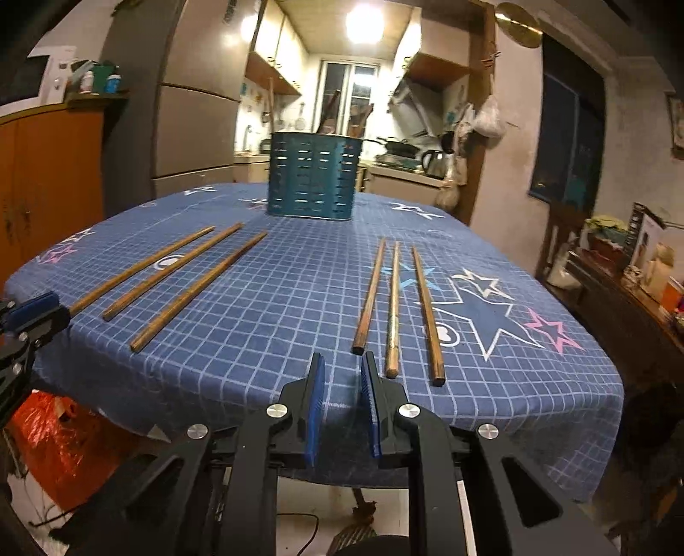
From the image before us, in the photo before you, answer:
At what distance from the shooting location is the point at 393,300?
0.657ft

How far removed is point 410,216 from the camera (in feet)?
1.77

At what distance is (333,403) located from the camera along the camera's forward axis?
11.6 cm

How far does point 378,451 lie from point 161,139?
40.23 inches

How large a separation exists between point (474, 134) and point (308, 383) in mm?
1569

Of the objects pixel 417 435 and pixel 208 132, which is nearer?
pixel 417 435

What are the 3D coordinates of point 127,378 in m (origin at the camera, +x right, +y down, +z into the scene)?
(-0.131, 0.054, 0.115)

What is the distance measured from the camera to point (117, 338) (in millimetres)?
122

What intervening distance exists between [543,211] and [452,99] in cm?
108.2

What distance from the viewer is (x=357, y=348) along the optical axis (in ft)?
0.49

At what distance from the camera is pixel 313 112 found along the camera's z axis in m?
2.87

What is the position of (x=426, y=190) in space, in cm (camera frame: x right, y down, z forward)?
(54.7, -63.6, 152.7)

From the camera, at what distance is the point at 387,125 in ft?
9.55

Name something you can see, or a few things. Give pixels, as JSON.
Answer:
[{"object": "red bag", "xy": [60, 441]}]

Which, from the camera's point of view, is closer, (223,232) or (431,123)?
(223,232)

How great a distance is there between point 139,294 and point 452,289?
0.28m

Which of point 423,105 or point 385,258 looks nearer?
point 385,258

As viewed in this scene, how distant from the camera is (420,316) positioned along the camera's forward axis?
0.19 meters
